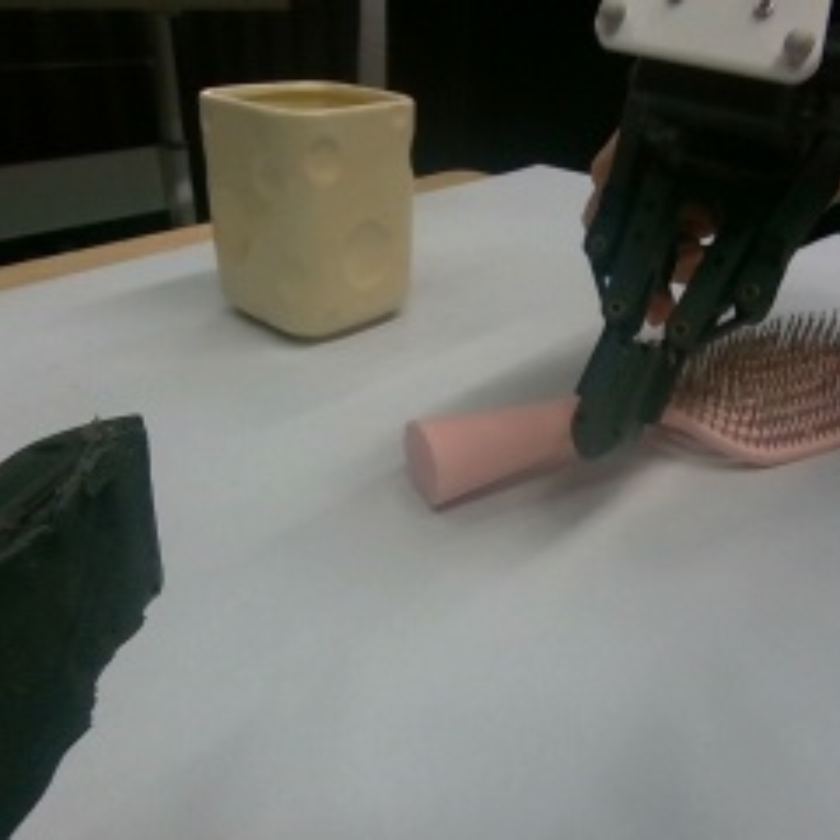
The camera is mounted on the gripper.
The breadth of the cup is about 9.8 centimeters.
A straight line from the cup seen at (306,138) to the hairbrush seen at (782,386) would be 23.1 centimeters long.
